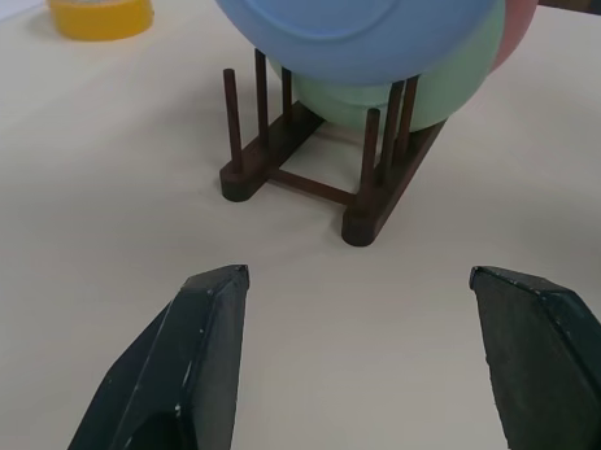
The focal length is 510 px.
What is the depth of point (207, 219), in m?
0.340
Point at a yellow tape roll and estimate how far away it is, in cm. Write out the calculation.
Pixel: (100, 5)
Edges: (51, 11), (150, 3)
Apparent size = sqrt((150 - 51)^2 + (11 - 3)^2) = 99 px
True size: about 10.0 cm
Depth = focal length * true size / apparent size = 510 * 10.0 / 99 = 51.5 cm
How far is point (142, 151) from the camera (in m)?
0.390
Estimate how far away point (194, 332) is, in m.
0.070
